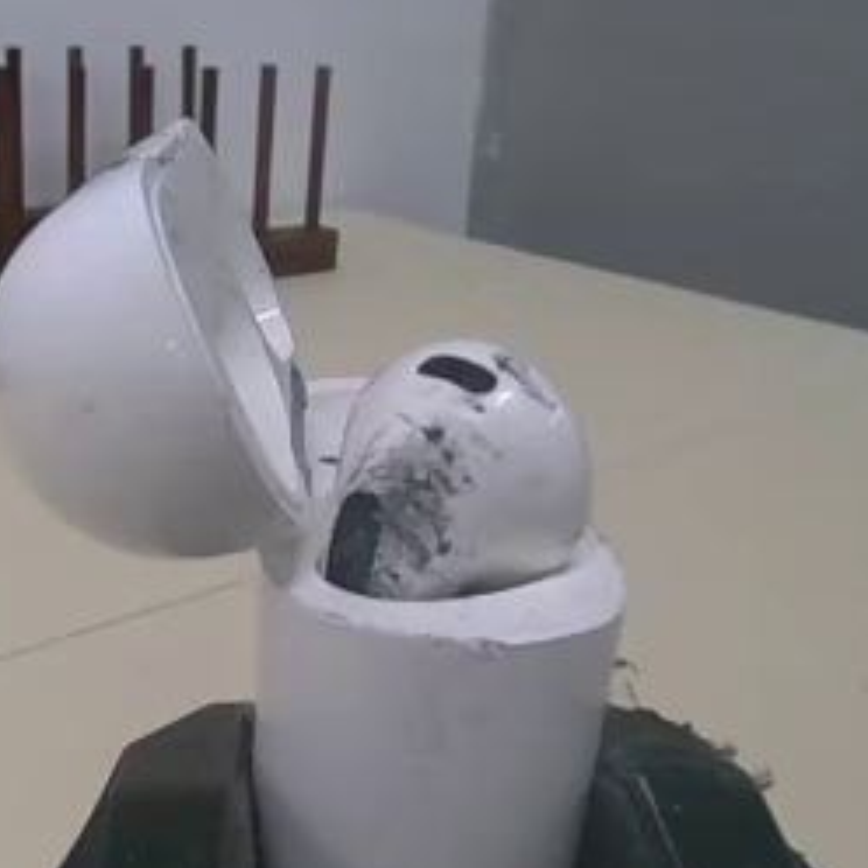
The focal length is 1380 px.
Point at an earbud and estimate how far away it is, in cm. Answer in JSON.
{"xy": [467, 470], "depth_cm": 7.3}
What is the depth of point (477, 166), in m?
0.94
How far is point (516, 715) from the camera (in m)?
0.07
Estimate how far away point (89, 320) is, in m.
0.07
